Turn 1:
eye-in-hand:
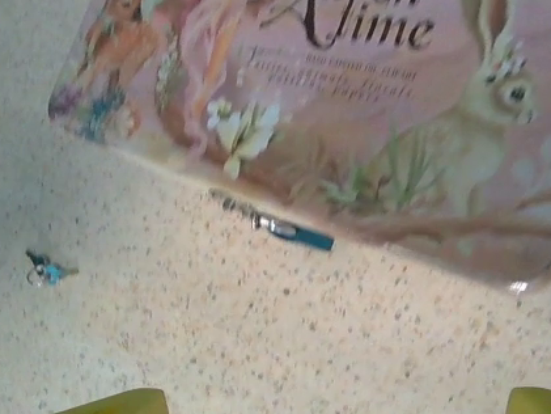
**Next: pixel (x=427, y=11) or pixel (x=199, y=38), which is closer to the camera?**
pixel (x=427, y=11)

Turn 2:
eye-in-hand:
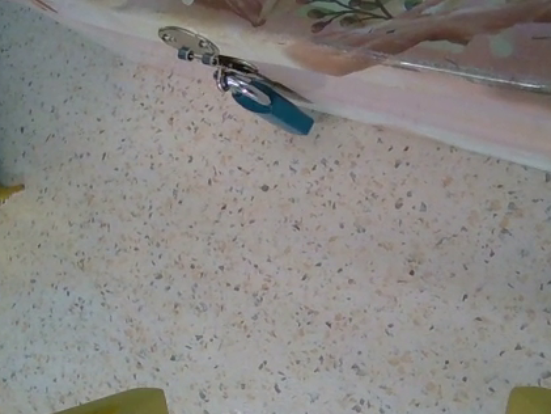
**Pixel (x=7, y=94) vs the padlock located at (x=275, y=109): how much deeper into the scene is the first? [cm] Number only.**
14.4

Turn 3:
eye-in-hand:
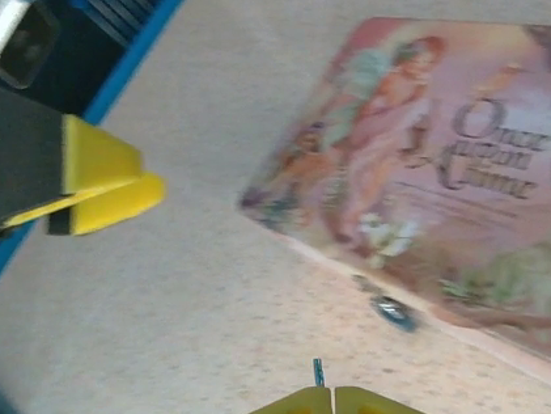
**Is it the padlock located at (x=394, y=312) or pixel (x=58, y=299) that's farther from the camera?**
pixel (x=58, y=299)

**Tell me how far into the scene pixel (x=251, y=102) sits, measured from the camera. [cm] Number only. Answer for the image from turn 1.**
20.5

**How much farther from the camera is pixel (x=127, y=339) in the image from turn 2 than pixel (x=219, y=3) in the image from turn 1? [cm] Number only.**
3.4

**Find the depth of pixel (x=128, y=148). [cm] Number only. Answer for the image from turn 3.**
25.2

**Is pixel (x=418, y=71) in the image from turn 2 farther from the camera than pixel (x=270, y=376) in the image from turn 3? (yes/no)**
no

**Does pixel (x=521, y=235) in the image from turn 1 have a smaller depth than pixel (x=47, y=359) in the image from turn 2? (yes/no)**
yes

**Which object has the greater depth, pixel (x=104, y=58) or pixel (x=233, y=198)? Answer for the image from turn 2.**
pixel (x=104, y=58)

